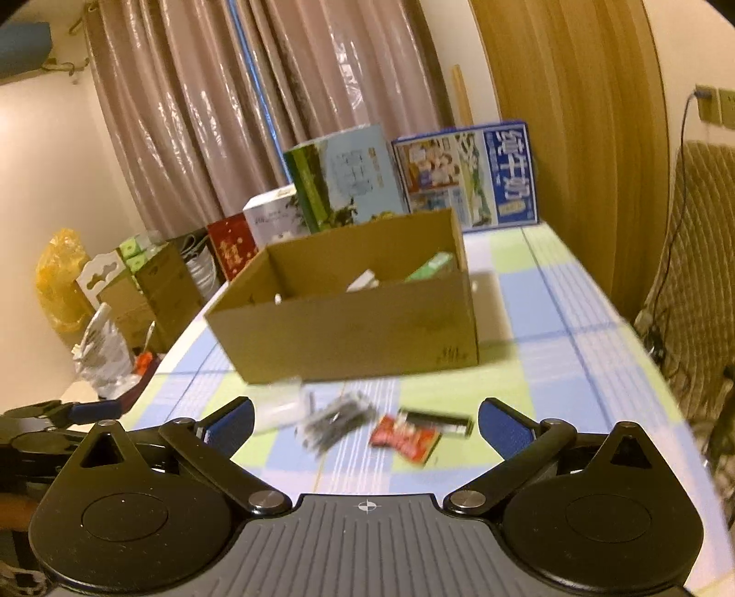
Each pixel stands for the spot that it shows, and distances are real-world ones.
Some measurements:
**Can you measure the spot at [365, 22] to the spot at [385, 319]?**
152.4 centimeters

**Say which is more distant from the camera: the spot at [102, 344] or the spot at [385, 319].**
The spot at [102, 344]

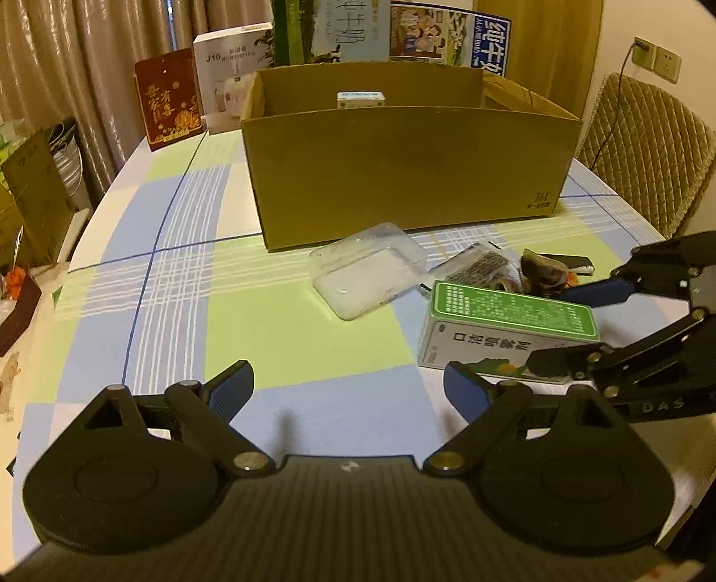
**Can you measure the spot at [449, 331] to the spot at [560, 136]?**
25.1 centimeters

**Say which is more distant from the camera: the spot at [138, 50] or the spot at [401, 13].**
The spot at [138, 50]

